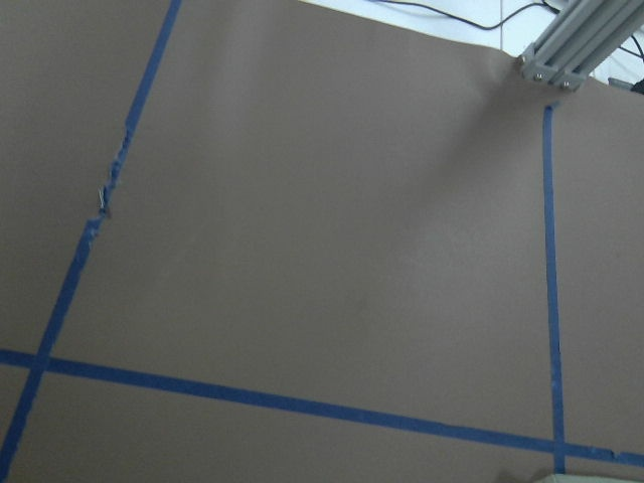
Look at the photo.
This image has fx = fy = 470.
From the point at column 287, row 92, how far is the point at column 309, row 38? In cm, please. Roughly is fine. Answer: 7 centimetres
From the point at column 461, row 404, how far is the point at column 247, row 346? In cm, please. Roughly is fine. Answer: 18 centimetres
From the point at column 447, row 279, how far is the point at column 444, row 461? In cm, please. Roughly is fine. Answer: 15 centimetres
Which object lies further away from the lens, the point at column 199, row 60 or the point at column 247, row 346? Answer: Farther: the point at column 199, row 60
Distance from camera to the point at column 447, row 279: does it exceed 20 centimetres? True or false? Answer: True
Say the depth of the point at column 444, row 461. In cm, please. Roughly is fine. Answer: 35 centimetres.
